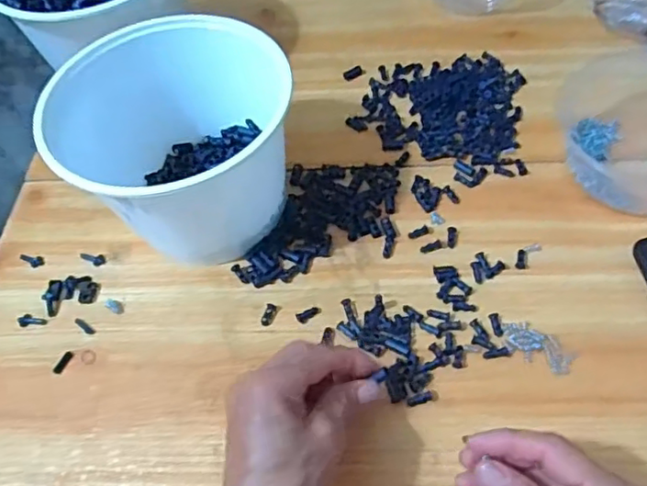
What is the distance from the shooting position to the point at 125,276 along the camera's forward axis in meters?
0.47

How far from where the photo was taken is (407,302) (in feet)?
1.39

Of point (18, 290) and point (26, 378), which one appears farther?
point (18, 290)

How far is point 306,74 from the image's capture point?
0.60 m

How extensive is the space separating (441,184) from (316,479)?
27.5 centimetres

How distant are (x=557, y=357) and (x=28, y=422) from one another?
36.2 cm

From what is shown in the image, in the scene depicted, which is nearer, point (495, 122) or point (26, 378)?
point (26, 378)

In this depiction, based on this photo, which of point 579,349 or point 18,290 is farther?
point 18,290

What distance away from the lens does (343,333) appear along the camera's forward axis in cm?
41.3

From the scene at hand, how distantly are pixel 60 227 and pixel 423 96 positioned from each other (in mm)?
335

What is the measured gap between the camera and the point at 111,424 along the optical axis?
40.3 centimetres

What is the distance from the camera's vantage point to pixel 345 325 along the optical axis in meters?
0.42

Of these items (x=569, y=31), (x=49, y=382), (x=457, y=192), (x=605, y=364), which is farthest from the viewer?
(x=569, y=31)

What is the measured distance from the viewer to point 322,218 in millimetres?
477

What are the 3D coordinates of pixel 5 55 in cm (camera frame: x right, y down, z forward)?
(-41.2, -23.9, 84.8)

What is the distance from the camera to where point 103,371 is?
1.402ft

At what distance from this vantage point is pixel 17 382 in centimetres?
42.7

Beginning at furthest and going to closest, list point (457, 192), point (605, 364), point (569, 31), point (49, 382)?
point (569, 31), point (457, 192), point (49, 382), point (605, 364)

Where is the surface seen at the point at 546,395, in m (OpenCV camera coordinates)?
(0.148, 0.101, 0.368)

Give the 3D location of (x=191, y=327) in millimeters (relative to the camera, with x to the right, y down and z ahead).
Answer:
(-94, 64, 437)

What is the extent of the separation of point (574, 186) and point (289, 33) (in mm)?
347

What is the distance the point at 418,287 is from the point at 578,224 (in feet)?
0.45

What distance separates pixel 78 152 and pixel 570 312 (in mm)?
372
